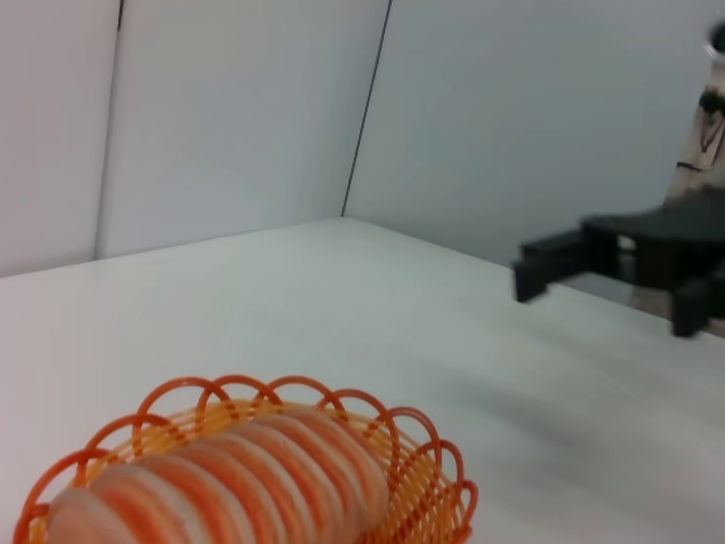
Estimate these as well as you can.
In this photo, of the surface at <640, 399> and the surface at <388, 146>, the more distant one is the surface at <388, 146>.
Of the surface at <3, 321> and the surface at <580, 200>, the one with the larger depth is the surface at <580, 200>.
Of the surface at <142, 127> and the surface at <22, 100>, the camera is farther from the surface at <142, 127>.
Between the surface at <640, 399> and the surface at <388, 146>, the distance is 46 cm.
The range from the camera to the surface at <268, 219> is 79 cm.
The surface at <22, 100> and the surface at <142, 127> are 11 cm apart.
